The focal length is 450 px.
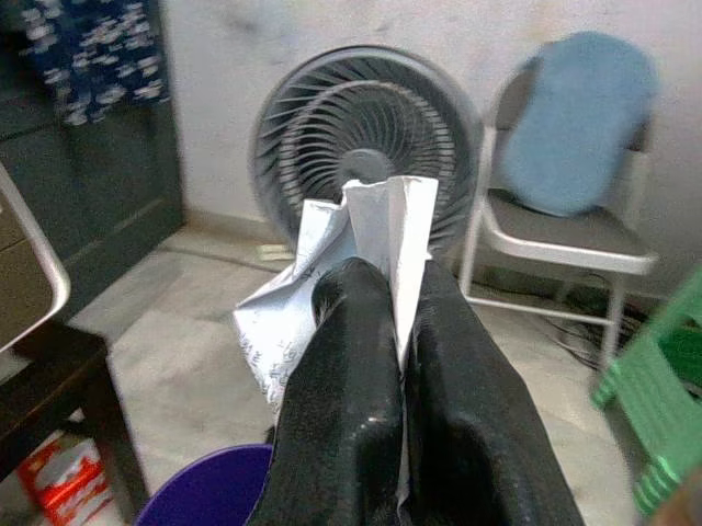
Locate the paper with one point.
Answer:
(362, 252)

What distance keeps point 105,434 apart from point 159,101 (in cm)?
87.7

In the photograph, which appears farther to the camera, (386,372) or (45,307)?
(45,307)

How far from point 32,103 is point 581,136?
122.8cm

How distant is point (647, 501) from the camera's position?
2.854 feet

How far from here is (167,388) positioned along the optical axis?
1005mm

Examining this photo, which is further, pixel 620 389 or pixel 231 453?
pixel 620 389

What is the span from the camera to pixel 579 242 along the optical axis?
3.204 feet

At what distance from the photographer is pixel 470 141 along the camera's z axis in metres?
0.462

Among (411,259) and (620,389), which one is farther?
(620,389)

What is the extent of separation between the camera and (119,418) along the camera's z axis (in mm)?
658

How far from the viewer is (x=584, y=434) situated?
1.017m

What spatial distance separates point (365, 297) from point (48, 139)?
46.27 inches

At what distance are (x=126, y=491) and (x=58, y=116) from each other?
2.650ft

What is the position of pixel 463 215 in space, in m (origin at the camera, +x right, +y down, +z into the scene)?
(0.125, -0.049, 0.499)

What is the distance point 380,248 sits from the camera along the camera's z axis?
0.303ft

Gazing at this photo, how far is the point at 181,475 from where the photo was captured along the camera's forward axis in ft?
1.860

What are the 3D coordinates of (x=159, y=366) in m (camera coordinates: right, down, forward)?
(-0.451, 0.254, 1.058)
